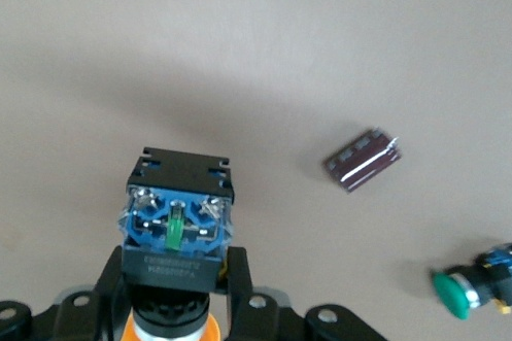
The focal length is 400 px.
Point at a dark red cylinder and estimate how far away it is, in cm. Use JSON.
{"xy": [363, 162], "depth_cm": 31.4}
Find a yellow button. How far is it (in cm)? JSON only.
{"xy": [177, 222], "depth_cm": 13.4}
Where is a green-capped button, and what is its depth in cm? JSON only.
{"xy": [484, 280], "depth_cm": 32.8}
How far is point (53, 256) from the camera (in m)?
0.362
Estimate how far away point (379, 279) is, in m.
0.354
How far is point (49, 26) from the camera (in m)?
0.330
